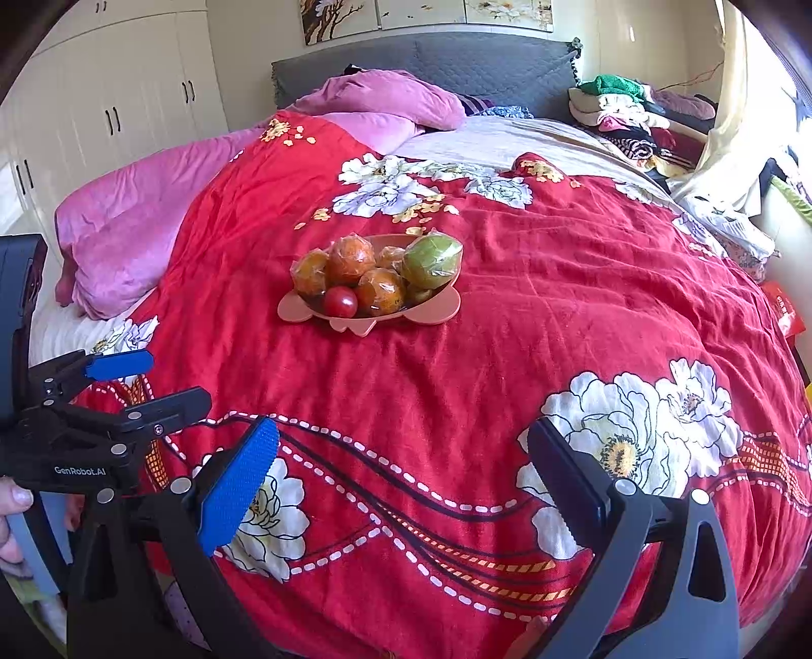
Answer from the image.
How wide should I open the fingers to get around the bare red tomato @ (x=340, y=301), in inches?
1.2 inches, roughly.
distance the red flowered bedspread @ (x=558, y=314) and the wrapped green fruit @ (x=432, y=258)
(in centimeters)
approx 10.6 centimeters
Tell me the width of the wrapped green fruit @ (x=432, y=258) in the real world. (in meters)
The wrapped green fruit @ (x=432, y=258): about 0.044 meters.
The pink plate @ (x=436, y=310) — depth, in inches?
Close to 9.1 inches.
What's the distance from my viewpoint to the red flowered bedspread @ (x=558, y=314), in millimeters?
Approximately 213 millimeters.
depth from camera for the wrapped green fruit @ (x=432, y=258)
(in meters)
0.233 meters, roughly.
